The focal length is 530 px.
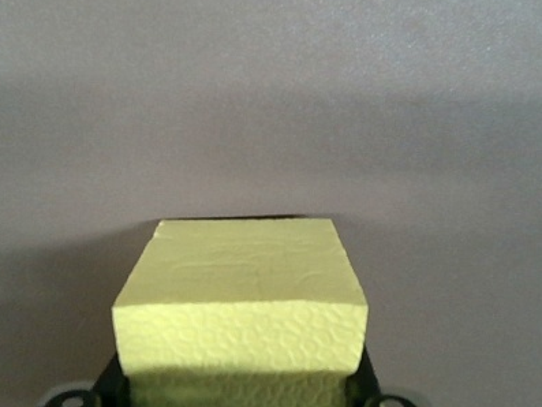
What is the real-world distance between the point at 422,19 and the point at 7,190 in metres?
0.153

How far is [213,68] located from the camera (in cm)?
17.5

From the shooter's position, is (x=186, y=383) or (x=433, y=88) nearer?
(x=186, y=383)

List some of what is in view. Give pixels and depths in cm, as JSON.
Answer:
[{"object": "yellow block", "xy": [239, 317], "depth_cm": 12.3}]

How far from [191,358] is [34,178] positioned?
0.087 metres

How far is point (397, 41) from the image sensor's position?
0.608 feet

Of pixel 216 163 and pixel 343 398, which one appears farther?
pixel 216 163

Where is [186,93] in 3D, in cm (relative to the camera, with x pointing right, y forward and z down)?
(-2.8, 17.6, -3.7)

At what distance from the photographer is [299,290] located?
129 millimetres

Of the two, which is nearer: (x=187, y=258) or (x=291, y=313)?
(x=291, y=313)

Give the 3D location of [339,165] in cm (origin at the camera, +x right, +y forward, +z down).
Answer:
(2.5, 19.3, -1.4)

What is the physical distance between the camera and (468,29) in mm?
190

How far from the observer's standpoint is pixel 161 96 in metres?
0.174

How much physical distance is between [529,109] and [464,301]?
0.081m

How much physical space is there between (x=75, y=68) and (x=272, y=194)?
0.255ft

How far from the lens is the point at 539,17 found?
194mm

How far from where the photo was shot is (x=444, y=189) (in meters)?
0.204

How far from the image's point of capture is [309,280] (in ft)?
0.443
